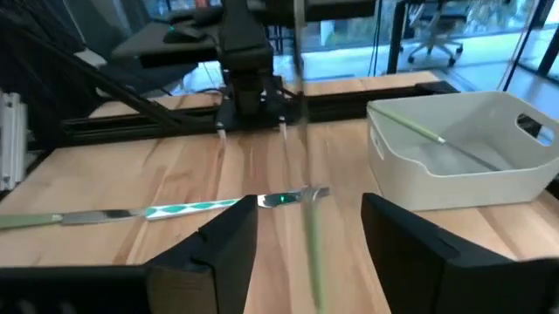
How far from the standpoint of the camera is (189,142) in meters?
0.49

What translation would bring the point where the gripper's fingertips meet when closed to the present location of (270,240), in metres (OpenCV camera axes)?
(-0.026, 0.074, 0.206)

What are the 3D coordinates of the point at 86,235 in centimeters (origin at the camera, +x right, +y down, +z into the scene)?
(-24.0, 9.4, 33.9)

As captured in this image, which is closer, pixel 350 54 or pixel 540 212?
pixel 540 212

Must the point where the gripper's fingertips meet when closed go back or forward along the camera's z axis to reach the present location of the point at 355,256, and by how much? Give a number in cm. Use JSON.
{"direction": "forward", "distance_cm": 18.1}

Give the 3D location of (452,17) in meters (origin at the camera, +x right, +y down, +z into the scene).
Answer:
(1.696, -1.414, 2.837)

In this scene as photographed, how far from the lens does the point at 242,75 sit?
1.497ft

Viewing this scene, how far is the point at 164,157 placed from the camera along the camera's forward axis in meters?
0.46

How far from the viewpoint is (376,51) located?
2.99 meters

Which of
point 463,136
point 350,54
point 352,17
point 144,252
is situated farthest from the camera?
point 350,54

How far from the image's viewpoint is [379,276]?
9.0 centimetres

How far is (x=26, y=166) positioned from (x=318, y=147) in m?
0.47

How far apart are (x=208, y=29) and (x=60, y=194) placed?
1.985 ft

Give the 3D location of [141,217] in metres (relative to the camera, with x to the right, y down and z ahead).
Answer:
(-0.182, 0.077, 0.357)

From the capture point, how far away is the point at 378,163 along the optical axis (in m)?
0.35

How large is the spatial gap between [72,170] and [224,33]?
0.33 m

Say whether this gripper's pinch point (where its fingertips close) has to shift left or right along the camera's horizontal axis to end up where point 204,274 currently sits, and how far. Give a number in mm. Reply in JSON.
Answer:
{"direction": "left", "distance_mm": 26}

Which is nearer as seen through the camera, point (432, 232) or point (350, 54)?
point (432, 232)

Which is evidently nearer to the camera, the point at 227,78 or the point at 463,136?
the point at 463,136

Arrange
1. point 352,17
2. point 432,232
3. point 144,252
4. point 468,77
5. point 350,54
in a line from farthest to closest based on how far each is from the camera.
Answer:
1. point 350,54
2. point 468,77
3. point 352,17
4. point 144,252
5. point 432,232

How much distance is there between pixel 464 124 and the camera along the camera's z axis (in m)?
0.40

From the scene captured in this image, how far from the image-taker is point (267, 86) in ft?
1.82

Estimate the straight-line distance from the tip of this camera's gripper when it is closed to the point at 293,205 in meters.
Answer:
0.25

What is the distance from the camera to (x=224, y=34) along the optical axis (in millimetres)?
412

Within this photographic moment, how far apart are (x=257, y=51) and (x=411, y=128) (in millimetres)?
245

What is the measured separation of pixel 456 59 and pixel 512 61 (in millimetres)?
930

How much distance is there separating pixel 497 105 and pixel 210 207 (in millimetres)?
405
